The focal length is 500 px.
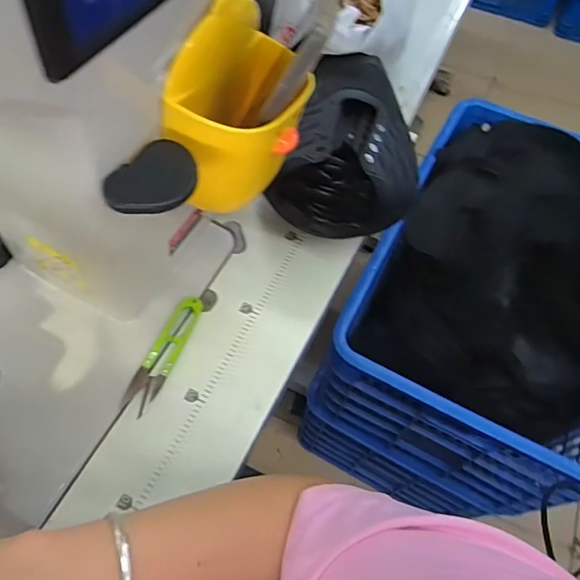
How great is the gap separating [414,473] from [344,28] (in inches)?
28.72

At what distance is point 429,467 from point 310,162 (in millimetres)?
586

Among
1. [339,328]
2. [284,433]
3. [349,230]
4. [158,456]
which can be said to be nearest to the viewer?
[158,456]

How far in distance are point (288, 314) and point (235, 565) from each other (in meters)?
0.240

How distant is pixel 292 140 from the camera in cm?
35.7

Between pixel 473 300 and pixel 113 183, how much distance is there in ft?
1.881

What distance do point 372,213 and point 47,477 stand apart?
0.364 meters

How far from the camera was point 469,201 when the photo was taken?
847 millimetres

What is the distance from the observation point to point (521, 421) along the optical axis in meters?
0.723

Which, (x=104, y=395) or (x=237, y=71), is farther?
(x=104, y=395)

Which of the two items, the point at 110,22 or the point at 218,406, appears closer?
the point at 110,22

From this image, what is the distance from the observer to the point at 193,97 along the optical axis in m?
0.322

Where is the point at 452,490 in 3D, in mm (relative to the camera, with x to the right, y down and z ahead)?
(286, 354, 877)

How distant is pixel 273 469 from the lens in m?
1.178

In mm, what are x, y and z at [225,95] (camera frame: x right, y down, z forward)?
(-47, -141, 360)

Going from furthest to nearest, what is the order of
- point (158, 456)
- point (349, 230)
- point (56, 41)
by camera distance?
point (349, 230) → point (158, 456) → point (56, 41)

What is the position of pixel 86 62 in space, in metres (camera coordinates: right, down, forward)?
(-0.092, -0.103, 0.224)

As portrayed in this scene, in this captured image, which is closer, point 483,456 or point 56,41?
point 56,41

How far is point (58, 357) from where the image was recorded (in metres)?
0.442

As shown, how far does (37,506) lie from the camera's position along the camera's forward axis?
15.47 inches

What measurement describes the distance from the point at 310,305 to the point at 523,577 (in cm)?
31.6

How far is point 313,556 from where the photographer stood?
0.913 ft

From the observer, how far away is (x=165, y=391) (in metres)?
0.445
